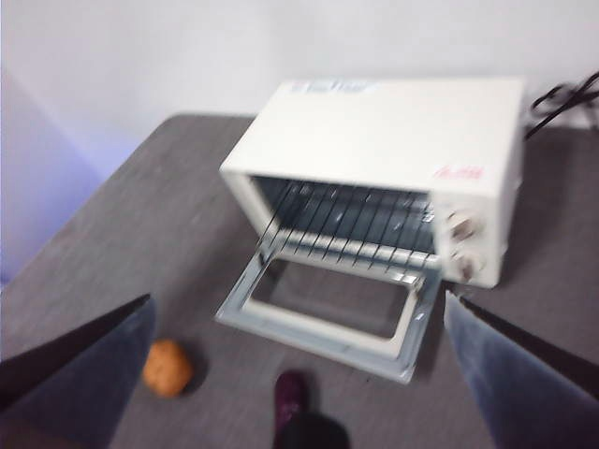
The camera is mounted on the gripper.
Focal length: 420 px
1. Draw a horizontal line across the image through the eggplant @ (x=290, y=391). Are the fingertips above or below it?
The fingertips appear above the eggplant @ (x=290, y=391) in the image.
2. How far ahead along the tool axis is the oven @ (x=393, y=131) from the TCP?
Looks like 41.6 cm.
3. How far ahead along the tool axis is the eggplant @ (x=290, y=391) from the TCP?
Looks like 29.5 cm.
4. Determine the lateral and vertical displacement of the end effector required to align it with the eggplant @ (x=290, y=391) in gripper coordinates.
Go 1.9 cm left and 31.0 cm down.
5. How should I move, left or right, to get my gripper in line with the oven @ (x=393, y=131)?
Pretty sure it's right.
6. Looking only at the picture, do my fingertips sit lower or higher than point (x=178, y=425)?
In the picture, the fingertips appear higher than point (x=178, y=425).
